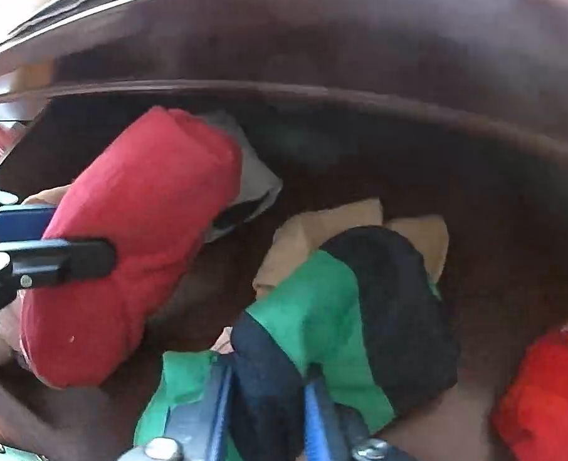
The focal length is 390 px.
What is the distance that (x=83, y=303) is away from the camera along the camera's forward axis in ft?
0.533

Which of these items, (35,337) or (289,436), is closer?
(289,436)

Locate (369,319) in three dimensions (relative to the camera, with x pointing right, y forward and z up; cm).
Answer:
(2.9, 12.5, -3.0)

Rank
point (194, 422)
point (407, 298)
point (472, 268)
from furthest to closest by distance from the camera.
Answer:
1. point (472, 268)
2. point (407, 298)
3. point (194, 422)

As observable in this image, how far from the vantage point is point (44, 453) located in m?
0.163

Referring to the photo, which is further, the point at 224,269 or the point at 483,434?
the point at 224,269

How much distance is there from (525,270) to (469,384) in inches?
2.68

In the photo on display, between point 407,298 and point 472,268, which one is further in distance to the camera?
point 472,268

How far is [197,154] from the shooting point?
0.166 metres

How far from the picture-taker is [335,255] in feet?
0.445

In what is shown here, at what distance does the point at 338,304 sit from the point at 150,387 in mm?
120

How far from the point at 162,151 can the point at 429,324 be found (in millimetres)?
130

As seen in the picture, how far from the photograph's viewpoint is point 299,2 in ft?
0.317

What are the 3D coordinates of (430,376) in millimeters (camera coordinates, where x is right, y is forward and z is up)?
(54, 126, -52)

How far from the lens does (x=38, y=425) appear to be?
0.176 m

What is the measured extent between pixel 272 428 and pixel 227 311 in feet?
0.311

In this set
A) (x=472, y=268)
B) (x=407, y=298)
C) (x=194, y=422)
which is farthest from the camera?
(x=472, y=268)

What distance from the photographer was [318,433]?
8.7 cm

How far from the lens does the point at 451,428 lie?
0.432 feet

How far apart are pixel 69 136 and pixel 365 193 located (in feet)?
0.900

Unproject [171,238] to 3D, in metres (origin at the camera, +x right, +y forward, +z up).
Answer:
(-0.052, 0.173, -0.003)

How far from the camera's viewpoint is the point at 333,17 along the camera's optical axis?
97mm

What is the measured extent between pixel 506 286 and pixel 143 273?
0.581 feet
